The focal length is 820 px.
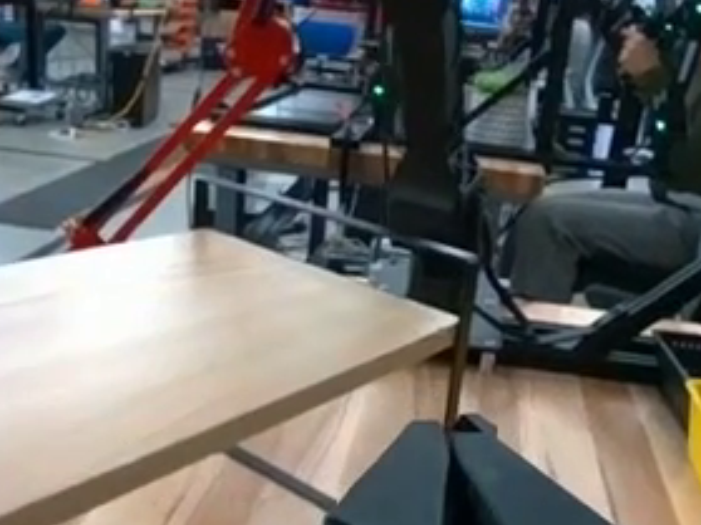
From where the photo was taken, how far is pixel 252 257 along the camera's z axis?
0.477m

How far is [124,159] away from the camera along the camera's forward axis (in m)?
4.626

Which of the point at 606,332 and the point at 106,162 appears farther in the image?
the point at 106,162

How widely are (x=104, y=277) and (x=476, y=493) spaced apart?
36.9 centimetres

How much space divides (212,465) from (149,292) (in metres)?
0.168

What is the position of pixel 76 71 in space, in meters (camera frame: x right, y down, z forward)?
(-1.674, -1.161, 5.136)

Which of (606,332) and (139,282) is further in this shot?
(606,332)

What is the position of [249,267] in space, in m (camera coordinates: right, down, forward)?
(-0.056, 0.003, 0.457)

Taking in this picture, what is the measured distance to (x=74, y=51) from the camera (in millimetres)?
5143

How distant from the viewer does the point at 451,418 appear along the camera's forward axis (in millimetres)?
433

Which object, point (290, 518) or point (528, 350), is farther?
point (528, 350)

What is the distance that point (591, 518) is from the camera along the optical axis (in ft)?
0.239

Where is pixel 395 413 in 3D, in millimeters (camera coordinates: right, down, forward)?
(35, 116, 620)

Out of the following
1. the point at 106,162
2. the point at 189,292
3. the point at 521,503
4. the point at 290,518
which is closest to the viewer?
the point at 521,503

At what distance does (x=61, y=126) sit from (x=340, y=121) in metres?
3.879

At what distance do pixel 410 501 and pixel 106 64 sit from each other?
5240mm

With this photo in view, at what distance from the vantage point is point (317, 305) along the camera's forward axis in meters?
0.416

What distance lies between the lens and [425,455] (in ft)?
0.293

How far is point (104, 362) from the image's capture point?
0.331m

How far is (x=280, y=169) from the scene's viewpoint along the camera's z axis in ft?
5.415

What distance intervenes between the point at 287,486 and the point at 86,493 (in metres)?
0.271

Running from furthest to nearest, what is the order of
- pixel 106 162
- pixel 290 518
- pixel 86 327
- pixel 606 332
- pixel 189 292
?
pixel 106 162
pixel 606 332
pixel 290 518
pixel 189 292
pixel 86 327

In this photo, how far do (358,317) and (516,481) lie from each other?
32.0cm
